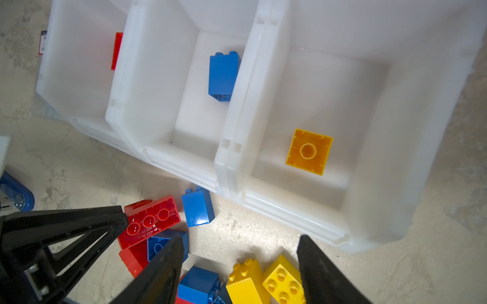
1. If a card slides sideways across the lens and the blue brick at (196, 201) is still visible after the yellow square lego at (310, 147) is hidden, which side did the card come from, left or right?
Right.
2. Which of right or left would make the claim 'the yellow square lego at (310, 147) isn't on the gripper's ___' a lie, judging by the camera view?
Right.
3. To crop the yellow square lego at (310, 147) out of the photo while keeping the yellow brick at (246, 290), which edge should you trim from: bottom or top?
Top.
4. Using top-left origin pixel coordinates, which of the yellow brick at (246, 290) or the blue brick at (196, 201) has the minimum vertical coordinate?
The blue brick.
